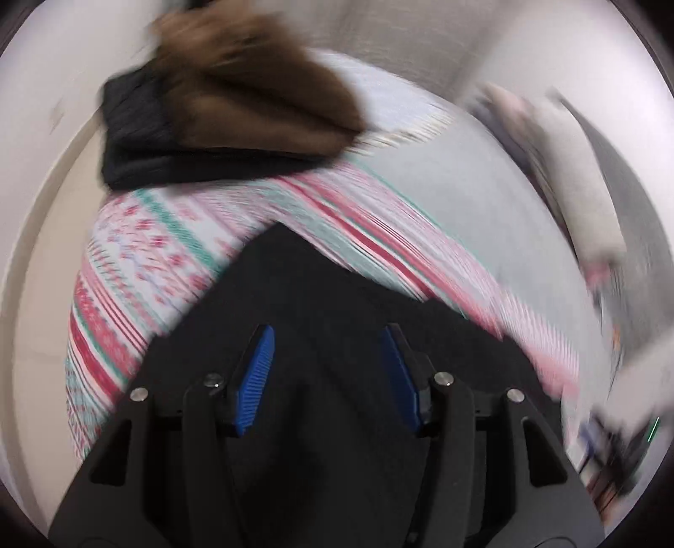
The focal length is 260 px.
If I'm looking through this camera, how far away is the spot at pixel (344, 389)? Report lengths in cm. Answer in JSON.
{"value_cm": 20.4}

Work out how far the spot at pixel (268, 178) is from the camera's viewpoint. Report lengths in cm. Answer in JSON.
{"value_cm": 31.5}

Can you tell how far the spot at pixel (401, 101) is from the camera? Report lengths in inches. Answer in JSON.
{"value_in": 29.1}

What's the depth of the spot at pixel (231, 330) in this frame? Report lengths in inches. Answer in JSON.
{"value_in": 7.7}

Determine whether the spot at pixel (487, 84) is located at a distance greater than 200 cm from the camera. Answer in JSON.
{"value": false}

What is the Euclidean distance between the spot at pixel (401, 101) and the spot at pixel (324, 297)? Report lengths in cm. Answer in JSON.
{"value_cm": 81.8}

